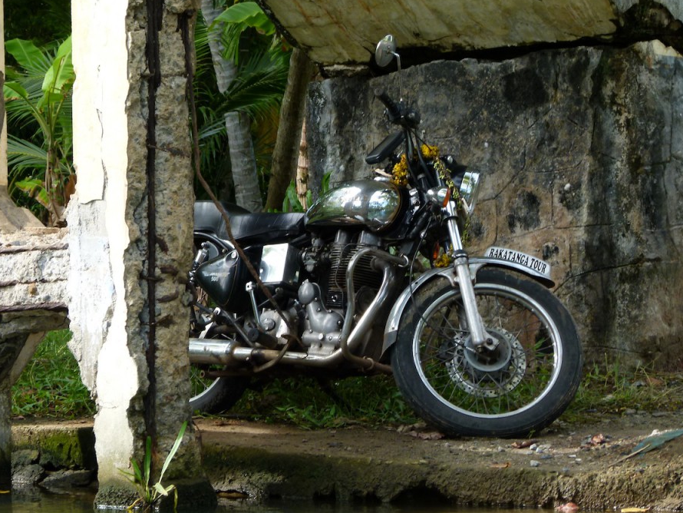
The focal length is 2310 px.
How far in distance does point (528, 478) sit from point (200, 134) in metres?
13.8

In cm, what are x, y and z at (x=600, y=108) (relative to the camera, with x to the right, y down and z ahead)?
(139, -79, 1239)

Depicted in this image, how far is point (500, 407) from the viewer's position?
11.3 meters

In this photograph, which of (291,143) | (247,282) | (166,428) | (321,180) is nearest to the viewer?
(166,428)

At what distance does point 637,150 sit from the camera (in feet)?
40.9

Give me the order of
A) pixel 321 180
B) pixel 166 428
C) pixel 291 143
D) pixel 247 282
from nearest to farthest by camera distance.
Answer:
pixel 166 428 < pixel 247 282 < pixel 321 180 < pixel 291 143

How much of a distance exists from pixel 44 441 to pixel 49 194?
22.2 feet

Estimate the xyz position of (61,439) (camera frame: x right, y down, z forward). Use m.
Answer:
(-1.38, 0.90, 11.39)

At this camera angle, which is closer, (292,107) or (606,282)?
(606,282)

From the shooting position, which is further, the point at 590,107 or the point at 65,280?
the point at 590,107

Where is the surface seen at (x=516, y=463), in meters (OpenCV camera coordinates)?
(0.71, 0.84, 9.38)

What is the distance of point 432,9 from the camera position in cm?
1273

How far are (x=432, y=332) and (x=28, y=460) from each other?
7.05 ft

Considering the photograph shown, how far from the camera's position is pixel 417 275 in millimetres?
11745

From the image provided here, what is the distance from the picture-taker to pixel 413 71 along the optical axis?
45.0 ft

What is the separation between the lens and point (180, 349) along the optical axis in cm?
932

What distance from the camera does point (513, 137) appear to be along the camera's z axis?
12.9 m

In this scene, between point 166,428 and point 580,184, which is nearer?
point 166,428

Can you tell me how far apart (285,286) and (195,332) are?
0.96 metres

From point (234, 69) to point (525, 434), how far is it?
11663 mm

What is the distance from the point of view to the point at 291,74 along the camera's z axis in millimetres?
16516

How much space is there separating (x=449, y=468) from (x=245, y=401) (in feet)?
12.0

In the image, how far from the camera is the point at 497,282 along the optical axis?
1067 centimetres
